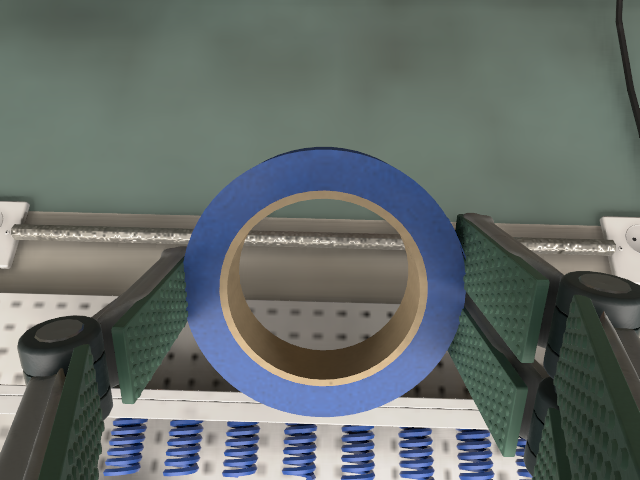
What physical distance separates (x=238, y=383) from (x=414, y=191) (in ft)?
0.349

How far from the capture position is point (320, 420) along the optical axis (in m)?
0.345

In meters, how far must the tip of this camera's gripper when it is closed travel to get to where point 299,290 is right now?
0.338

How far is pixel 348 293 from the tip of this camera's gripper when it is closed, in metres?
0.338

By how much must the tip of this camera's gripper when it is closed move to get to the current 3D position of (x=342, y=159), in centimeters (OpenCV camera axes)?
(0.7, -5.2, -1.3)

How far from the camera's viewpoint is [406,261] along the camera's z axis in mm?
523

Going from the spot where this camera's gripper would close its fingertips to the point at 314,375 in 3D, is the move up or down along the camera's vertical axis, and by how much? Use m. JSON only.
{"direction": "down", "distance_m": 0.035}

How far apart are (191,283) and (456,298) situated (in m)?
0.105

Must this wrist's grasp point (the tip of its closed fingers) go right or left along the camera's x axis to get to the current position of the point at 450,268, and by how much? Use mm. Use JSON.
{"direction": "right", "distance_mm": 49}

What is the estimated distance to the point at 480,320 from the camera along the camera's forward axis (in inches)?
6.47

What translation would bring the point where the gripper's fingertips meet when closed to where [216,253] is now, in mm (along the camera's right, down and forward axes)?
(-42, -17, -4)

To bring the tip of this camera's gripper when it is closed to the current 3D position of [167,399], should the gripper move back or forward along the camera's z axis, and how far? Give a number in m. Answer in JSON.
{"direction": "forward", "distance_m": 0.177}

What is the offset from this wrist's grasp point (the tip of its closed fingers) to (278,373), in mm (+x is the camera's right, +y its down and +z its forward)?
(-19, 33, 9)

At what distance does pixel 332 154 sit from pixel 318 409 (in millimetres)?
107

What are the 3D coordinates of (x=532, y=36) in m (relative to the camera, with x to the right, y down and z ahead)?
(0.315, -0.302, 0.653)

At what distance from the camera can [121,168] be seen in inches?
22.48

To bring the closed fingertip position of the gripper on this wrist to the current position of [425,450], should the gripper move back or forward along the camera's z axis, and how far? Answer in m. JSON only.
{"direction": "forward", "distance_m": 0.193}

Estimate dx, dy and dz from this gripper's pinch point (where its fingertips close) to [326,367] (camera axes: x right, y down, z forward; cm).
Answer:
(0.1, 3.4, 1.8)

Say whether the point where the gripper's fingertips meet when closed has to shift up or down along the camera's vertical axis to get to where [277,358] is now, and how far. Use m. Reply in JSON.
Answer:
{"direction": "down", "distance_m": 0.029}

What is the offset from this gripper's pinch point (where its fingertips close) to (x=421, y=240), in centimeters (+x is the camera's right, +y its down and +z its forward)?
(3.7, -2.2, -0.6)
